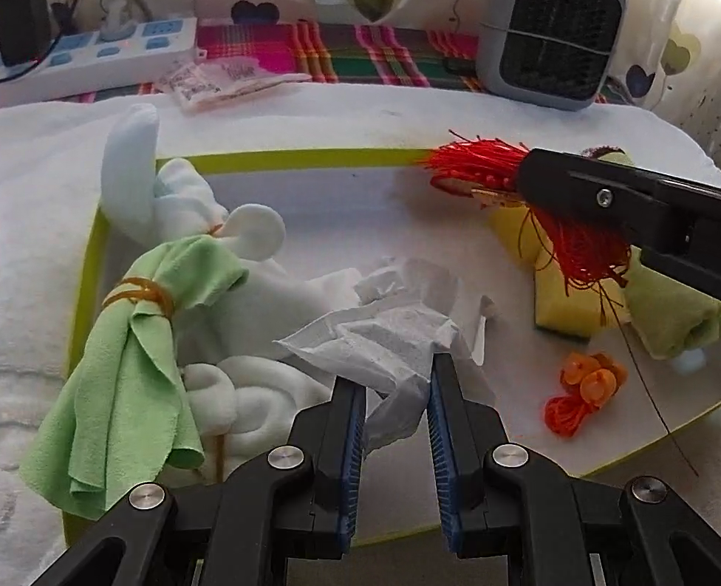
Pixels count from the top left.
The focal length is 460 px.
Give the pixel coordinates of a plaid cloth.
x=342, y=45
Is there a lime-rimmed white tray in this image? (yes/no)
yes
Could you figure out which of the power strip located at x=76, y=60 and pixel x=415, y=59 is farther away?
pixel x=415, y=59
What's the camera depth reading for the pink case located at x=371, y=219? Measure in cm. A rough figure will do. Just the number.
not in frame
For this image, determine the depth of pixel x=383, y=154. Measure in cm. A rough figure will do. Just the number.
19
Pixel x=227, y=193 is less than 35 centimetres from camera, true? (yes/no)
yes
